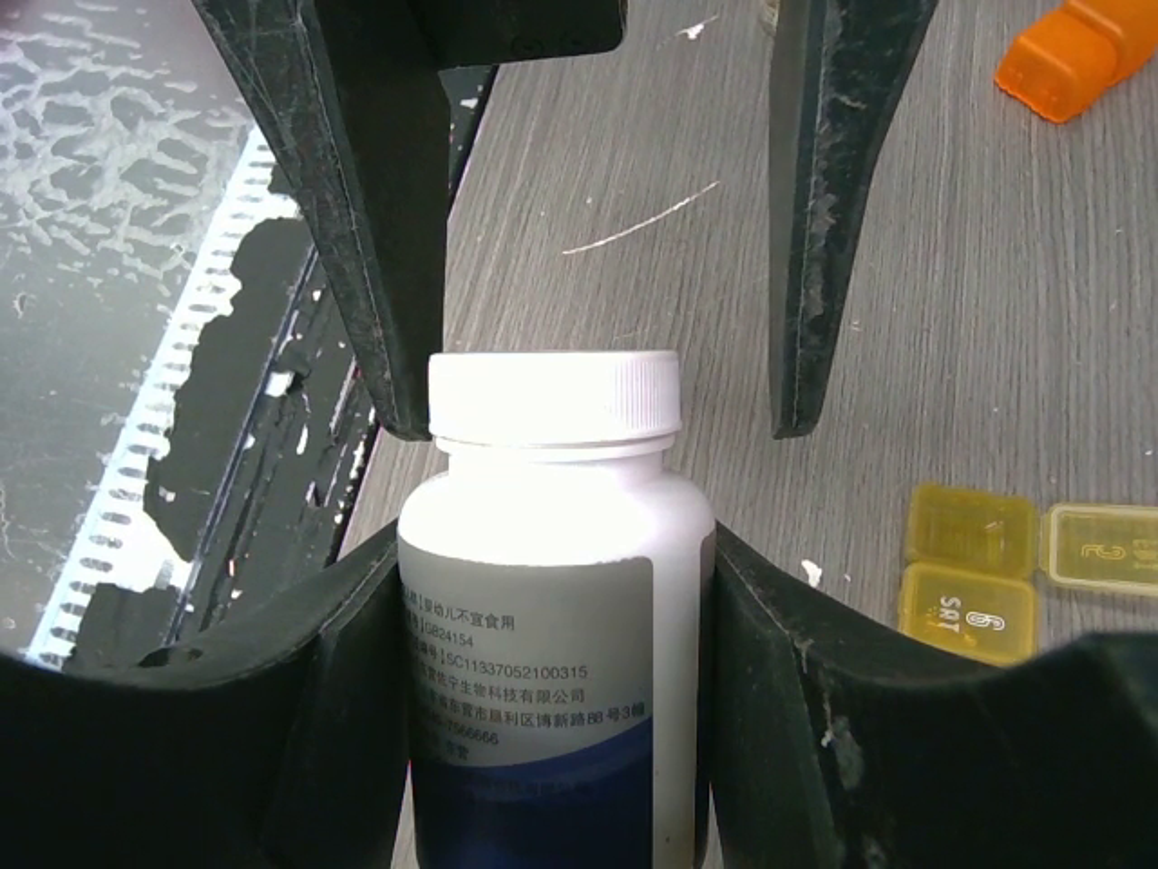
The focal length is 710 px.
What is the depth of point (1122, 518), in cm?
22.9
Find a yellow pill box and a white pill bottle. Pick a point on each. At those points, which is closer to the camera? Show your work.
Yellow pill box: at (968, 571), depth ≈ 23.8 cm
White pill bottle: at (545, 600), depth ≈ 9.1 cm
Compare the depths: 9.1 < 23.8
Closer: white pill bottle
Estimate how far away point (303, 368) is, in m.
0.336
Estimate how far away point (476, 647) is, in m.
0.094
